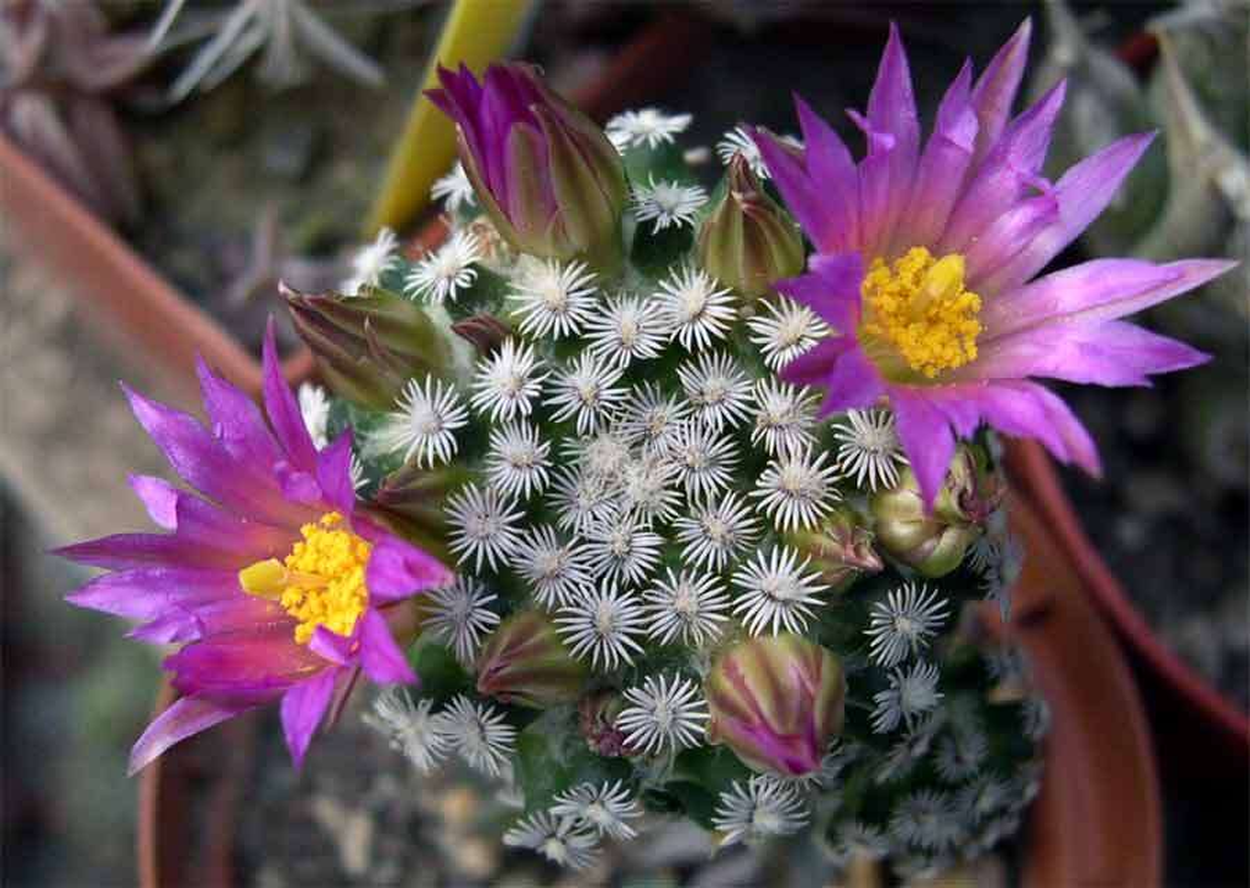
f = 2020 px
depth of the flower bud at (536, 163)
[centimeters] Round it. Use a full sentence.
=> The depth of the flower bud at (536, 163) is 14cm.
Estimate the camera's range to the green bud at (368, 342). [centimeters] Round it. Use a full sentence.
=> The distance between the lens and the green bud at (368, 342) is 14cm.
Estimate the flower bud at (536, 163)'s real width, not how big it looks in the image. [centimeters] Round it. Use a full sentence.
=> For the flower bud at (536, 163), the width is 1cm.
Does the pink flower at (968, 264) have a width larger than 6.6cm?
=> No.
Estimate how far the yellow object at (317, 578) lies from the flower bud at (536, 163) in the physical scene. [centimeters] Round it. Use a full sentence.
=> The flower bud at (536, 163) and the yellow object at (317, 578) are 3cm apart.
